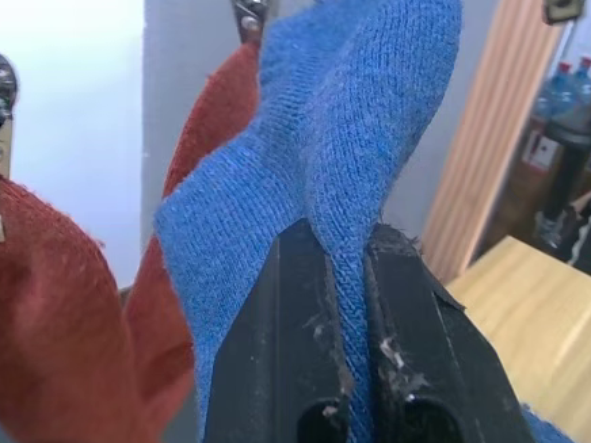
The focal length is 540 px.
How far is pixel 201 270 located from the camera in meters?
0.111

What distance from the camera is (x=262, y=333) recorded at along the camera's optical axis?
0.220 ft

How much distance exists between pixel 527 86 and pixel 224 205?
33.6 cm

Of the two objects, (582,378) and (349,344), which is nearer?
(349,344)

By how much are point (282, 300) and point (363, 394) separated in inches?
0.63

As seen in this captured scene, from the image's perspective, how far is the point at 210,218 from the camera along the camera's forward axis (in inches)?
4.46

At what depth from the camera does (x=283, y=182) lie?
0.349ft

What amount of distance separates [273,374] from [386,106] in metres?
0.052

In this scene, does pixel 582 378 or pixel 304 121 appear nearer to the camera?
pixel 304 121

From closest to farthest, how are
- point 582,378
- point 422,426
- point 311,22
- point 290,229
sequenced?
1. point 422,426
2. point 290,229
3. point 311,22
4. point 582,378

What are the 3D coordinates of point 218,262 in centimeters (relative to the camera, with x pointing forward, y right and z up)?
(10.8, -1.6, -0.8)

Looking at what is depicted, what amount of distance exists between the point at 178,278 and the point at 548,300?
0.411 metres

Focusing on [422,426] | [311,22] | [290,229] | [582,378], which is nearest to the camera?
[422,426]

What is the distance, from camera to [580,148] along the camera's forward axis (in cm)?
92.6

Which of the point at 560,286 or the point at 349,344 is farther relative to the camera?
the point at 560,286

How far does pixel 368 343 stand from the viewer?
0.072 metres

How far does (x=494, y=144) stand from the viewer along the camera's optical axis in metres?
0.406

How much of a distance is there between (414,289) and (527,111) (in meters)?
0.366

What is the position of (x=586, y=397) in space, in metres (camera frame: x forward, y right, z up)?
(0.360, 0.193, -0.117)

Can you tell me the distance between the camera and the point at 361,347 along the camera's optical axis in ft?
0.236

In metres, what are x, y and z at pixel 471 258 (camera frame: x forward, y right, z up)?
(0.464, 0.151, -0.032)

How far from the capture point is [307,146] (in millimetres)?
101
